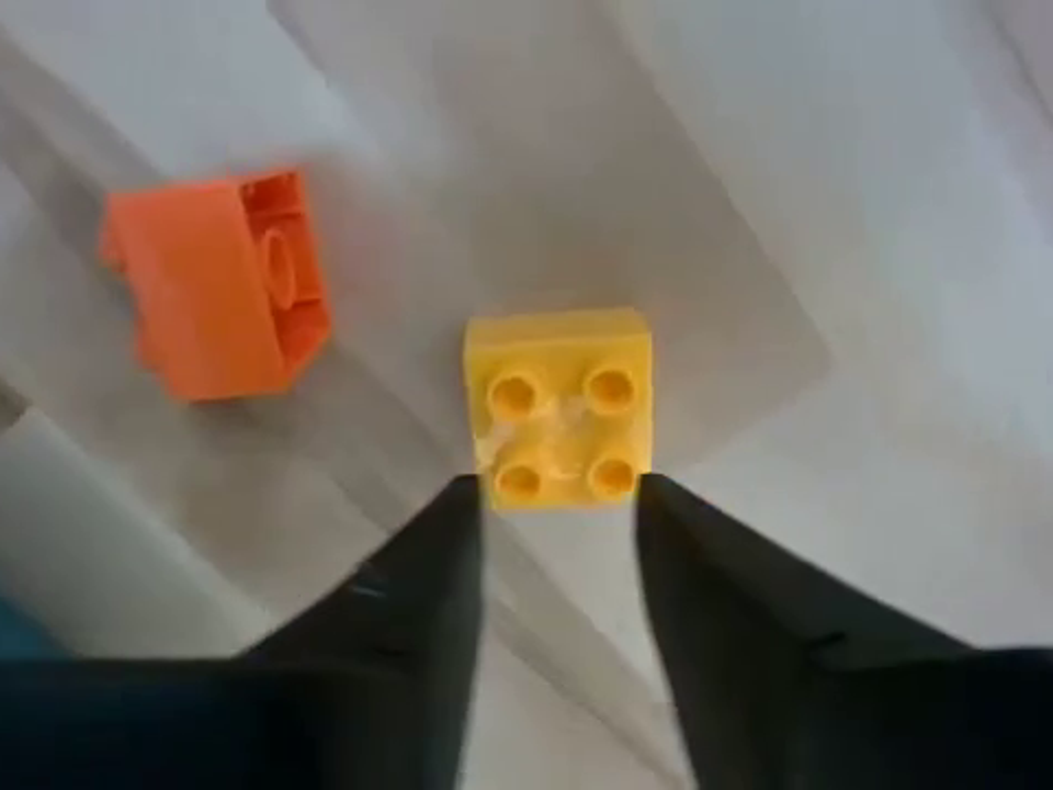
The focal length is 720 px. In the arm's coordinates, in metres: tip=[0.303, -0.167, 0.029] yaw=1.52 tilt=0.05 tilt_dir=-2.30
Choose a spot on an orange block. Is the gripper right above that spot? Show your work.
Orange block: at (207, 242)
Where the gripper would land: (570, 457)
Gap right in the image ≈ -0.054 m
Gap up in the image ≈ 0.039 m
Image right, in the arm's axes = (cos(yaw), sin(yaw)) = (cos(1.52), sin(1.52)) = (0.051, 0.999)
Image up, in the arm's axes = (-sin(yaw), cos(yaw)) = (-0.999, 0.051)
Move = gap right × image right + gap up × image up = -0.054 × (0.051, 0.999) + 0.039 × (-0.999, 0.051) = (-0.042, -0.052) m
Goal = tip + move = (0.303, -0.167) + (-0.042, -0.052) = (0.261, -0.219) m
Distance to move = √((-0.042)² + (-0.052)²) = 0.067 m
Lined up (within 0.02 m)? 0.067 ≥ 0.02, so no
